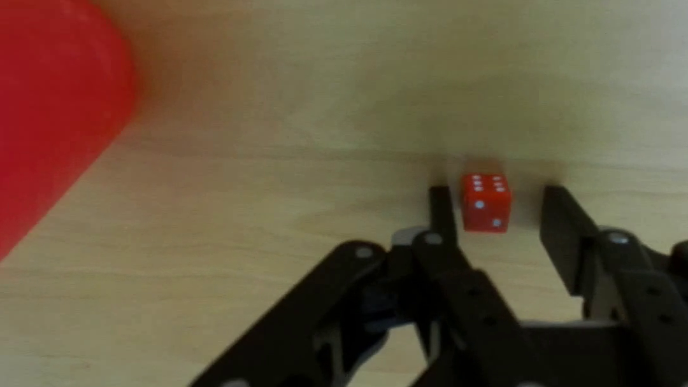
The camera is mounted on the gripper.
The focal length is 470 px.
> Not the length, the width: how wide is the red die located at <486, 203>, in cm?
1.6 cm
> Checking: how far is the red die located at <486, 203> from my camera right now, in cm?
15.6 cm
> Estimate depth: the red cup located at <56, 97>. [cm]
10.9 cm
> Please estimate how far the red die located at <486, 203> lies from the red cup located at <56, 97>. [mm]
121 mm
